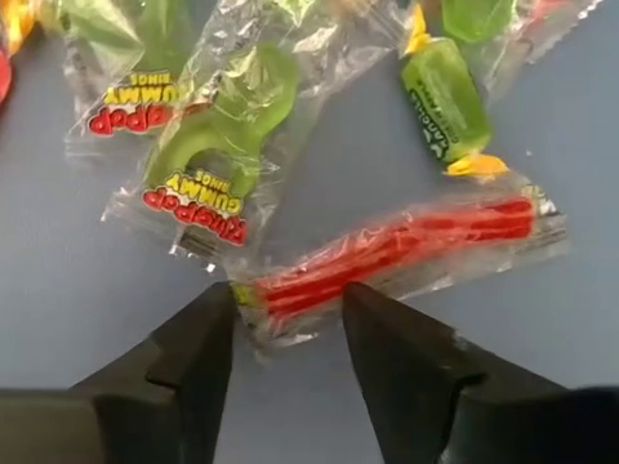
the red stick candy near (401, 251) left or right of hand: right
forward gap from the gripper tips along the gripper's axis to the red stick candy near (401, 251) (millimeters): 8
